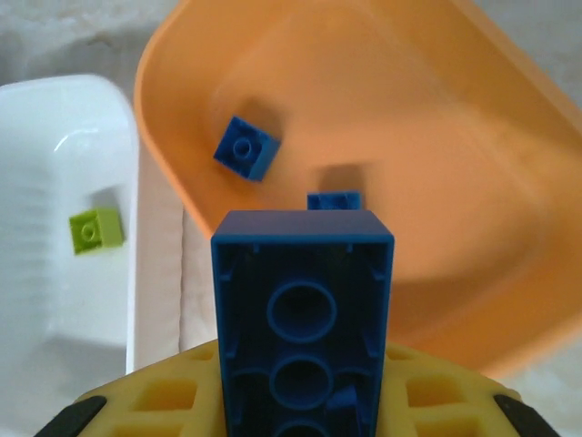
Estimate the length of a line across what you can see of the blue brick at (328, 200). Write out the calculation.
True size ~ 3.1 cm
Endpoints: (307, 200), (360, 200)
Apparent size = 360 - 307 = 53 px
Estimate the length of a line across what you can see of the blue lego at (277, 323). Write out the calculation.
True size ~ 2.9 cm
Endpoints: (217, 323), (386, 323)
Apparent size = 386 - 217 = 169 px
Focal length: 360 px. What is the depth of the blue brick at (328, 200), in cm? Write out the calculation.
Distance from the camera = focal length * true size / apparent size = 360 * 3.1 / 53 = 21.1 cm
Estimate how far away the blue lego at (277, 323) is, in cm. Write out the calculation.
Distance from the camera = focal length * true size / apparent size = 360 * 2.9 / 169 = 6.2 cm
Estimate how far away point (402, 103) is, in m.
0.219
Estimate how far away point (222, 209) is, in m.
0.213
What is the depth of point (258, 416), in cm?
6.2
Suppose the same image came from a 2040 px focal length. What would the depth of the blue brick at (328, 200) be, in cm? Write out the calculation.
Distance from the camera = focal length * true size / apparent size = 2040 * 3.1 / 53 = 119.3 cm
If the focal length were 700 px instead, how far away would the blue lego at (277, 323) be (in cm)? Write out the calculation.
Distance from the camera = focal length * true size / apparent size = 700 * 2.9 / 169 = 12.0 cm
